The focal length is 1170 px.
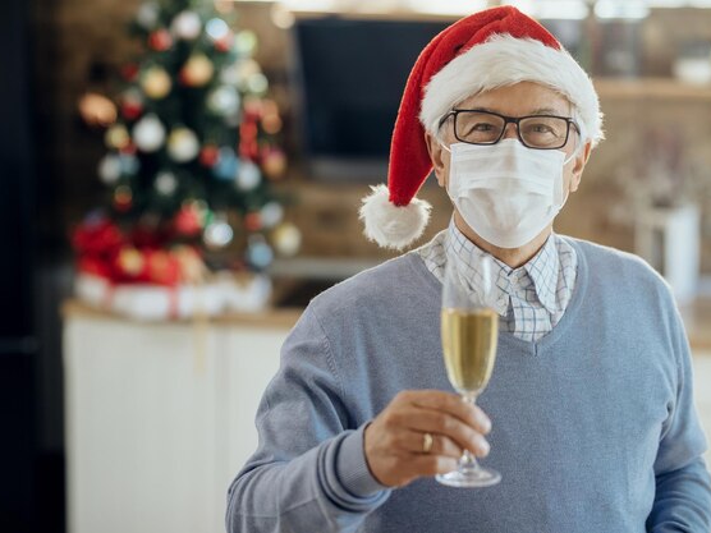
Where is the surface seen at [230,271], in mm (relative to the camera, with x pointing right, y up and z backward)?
(-370, -15, -3472)

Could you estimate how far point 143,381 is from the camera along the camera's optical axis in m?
3.35

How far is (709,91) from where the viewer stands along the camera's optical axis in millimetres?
3576

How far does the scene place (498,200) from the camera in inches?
56.8

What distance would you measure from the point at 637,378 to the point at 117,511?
7.45 ft

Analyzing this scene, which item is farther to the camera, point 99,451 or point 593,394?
point 99,451

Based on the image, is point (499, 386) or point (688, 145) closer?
point (499, 386)

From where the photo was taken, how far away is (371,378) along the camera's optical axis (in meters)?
1.43

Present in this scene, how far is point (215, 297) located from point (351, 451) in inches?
85.5

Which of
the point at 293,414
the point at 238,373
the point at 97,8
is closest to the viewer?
the point at 293,414

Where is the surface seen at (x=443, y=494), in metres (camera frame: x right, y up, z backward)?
(0.10, -0.27, -1.40)

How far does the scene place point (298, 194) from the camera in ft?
12.8

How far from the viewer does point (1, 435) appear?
11.6 feet

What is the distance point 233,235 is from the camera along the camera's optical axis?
3.97 metres

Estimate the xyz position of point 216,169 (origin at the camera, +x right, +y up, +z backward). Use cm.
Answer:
(-41, 29, -343)

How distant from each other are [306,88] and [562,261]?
225cm

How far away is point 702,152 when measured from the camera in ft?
12.4

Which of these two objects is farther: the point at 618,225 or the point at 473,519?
the point at 618,225

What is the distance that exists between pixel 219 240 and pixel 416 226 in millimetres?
1913

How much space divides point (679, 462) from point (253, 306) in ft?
6.52

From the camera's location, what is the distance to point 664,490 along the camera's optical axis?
1569mm

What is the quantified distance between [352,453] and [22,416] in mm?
2549

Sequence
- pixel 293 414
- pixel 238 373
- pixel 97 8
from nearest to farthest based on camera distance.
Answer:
pixel 293 414
pixel 238 373
pixel 97 8
